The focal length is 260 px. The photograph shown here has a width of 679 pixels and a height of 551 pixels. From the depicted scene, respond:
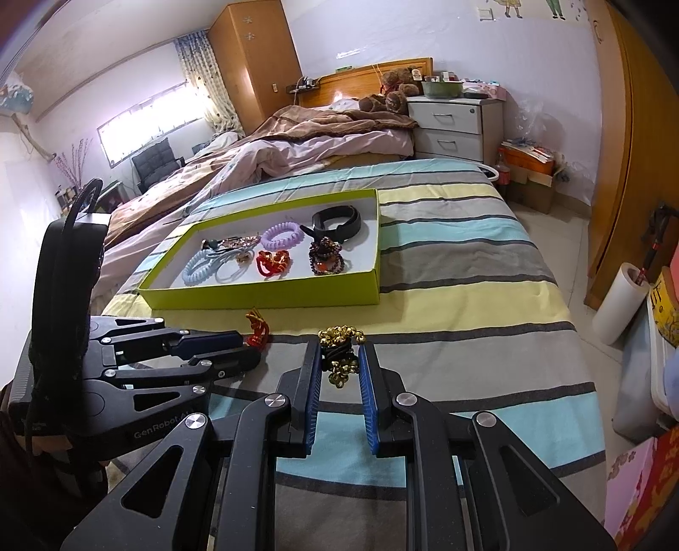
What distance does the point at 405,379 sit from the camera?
15.1cm

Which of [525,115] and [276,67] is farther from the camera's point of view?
[276,67]

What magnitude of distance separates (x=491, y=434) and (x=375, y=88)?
2.085 metres

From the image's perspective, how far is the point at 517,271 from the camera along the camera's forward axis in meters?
0.187

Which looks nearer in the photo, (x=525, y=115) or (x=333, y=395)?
(x=333, y=395)

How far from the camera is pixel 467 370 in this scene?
5.66 inches

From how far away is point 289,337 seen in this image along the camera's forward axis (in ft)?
0.648

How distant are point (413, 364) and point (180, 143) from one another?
318.5 centimetres

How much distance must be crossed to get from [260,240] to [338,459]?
0.882ft

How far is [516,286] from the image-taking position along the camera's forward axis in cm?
17.7

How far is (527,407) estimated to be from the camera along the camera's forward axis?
0.366 ft

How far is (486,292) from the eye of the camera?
18.3 cm

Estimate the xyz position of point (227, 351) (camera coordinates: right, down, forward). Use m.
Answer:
(-0.075, 0.045, 0.163)

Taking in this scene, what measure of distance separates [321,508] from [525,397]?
13.3cm

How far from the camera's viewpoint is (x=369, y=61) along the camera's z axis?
4.807 feet

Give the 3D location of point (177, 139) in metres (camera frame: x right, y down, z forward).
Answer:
(-1.779, -1.616, 2.174)

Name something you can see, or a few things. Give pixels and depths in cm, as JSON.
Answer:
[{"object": "bed", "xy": [467, 305], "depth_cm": 18.0}]
